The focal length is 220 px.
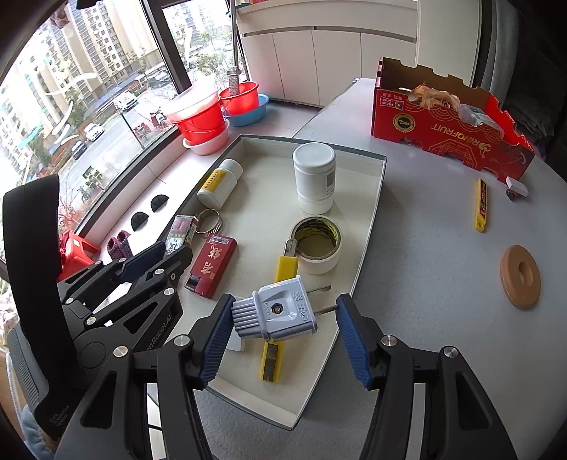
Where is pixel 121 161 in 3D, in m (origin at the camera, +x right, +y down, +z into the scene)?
(-1.089, -0.534, 1.071)

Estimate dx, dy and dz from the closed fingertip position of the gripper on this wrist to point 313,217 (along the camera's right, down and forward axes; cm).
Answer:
(2.4, -5.9, 6.8)

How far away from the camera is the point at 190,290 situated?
203 mm

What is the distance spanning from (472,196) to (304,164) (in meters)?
0.25

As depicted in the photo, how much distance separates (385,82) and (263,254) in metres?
0.48

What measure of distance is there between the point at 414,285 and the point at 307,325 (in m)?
0.14

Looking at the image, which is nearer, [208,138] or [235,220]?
[235,220]

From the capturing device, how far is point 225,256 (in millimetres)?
215

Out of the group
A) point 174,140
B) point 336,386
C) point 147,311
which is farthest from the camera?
point 174,140

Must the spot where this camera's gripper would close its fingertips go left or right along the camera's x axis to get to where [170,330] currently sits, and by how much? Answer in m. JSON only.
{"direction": "left", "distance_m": 0.067}

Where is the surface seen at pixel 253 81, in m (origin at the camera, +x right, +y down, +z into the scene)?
(-0.247, -1.226, 1.326)

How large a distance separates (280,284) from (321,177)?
11.4 centimetres

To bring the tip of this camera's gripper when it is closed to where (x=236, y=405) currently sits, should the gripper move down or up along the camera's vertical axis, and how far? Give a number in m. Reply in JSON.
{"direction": "down", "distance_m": 0.086}

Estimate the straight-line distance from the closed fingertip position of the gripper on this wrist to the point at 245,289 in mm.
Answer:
87

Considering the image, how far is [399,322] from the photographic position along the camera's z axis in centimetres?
17.1

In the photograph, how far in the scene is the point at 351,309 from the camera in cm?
9.7

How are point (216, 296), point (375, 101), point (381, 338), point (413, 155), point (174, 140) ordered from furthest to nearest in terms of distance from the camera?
point (174, 140), point (413, 155), point (375, 101), point (216, 296), point (381, 338)

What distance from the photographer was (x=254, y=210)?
251mm

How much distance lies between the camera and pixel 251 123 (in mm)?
1338

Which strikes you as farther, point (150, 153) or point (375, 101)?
point (150, 153)

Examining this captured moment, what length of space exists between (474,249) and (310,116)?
4.521ft

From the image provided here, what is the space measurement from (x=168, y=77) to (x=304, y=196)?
1510 millimetres

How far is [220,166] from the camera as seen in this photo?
0.26 metres

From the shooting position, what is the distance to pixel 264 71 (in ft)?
3.92

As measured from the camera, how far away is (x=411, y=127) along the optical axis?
251 mm

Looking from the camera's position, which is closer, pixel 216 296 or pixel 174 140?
pixel 216 296

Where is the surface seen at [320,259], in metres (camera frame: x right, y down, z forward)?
(0.028, 0.014, 0.178)
